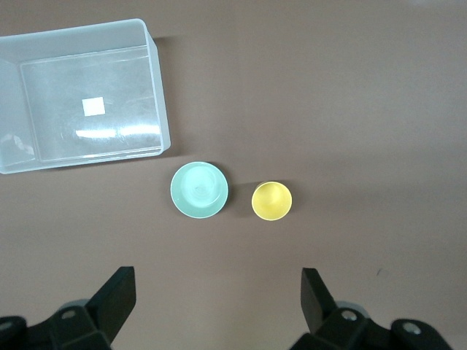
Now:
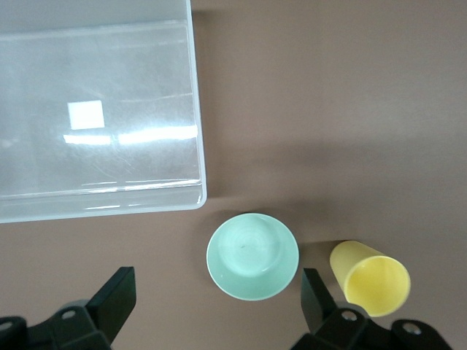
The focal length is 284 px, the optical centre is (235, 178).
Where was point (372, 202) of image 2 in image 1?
[279, 155]
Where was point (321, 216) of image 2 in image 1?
[246, 166]
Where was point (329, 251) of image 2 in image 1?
[254, 188]
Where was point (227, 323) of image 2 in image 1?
[190, 240]
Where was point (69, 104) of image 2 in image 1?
[83, 100]
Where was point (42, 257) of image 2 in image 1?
[69, 200]
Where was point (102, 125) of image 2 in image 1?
[103, 112]
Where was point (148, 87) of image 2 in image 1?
[131, 87]
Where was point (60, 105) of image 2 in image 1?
[77, 101]
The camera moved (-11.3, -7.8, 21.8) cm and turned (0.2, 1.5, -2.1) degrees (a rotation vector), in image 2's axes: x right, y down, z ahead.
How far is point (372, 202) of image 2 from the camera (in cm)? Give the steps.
In image 1: (279, 155)
Lens distortion: small
Corrected for the turn = (279, 155) rotated by (-0.2, -1.5, 2.1) degrees = (272, 158)
Disparity in x = 272 - 372 = -100 px
Pixels from centre = 272 - 235 = 37 px
Depth = (focal length * move right - pixels from centre * move ahead) / disparity = (284 * (-11.3) - 37 * 21.8) / (-100) = (-3209.2 - 806.6) / (-100) = -4015.8 / (-100) = 40.2 cm
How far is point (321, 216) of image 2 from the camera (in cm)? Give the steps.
In image 1: (246, 166)
Lens distortion: small
Corrected for the turn = (246, 166) rotated by (-0.2, -1.5, 2.1) degrees = (239, 167)
Disparity in x = 239 - 321 = -82 px
Pixels from centre = 239 - 235 = 4 px
Depth = (focal length * move right - pixels from centre * move ahead) / disparity = (284 * (-11.3) - 4 * 21.8) / (-82) = (-3209.2 - 87.2) / (-82) = -3296.4 / (-82) = 40.2 cm
